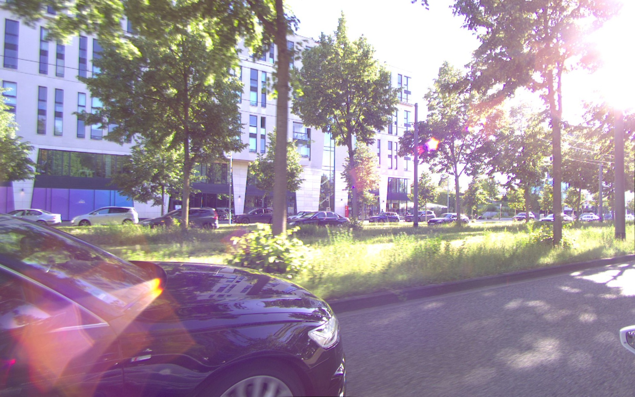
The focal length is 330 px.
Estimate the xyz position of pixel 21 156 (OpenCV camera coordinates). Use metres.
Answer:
(-19.07, -2.69, 20.84)

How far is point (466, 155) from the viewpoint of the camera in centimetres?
2510

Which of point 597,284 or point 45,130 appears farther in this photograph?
point 45,130

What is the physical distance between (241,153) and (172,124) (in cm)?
2549

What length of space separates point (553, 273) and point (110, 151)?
130 feet

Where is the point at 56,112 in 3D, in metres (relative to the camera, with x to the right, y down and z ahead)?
(-26.39, -8.45, 32.60)

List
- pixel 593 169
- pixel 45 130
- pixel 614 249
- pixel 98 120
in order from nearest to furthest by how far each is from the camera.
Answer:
pixel 614 249 → pixel 98 120 → pixel 45 130 → pixel 593 169

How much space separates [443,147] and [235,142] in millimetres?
14632

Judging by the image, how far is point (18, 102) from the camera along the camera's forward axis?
102ft

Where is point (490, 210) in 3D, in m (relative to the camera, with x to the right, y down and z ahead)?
(38.22, 2.16, 72.88)

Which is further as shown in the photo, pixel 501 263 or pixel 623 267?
pixel 623 267

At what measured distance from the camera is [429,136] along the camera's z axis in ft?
79.7

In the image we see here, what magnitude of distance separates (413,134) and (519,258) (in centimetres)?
1607

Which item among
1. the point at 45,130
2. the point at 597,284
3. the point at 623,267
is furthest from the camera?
the point at 45,130

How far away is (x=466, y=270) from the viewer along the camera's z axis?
6.46 m

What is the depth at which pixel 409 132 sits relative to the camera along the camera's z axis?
23.5 metres

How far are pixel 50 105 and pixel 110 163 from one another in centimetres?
724

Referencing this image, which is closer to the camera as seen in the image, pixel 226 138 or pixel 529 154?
pixel 226 138

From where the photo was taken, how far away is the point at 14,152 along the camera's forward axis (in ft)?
65.4

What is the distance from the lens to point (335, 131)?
21.8m

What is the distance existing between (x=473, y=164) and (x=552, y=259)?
20678 millimetres

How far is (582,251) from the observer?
30.0 feet

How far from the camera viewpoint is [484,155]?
30.9m
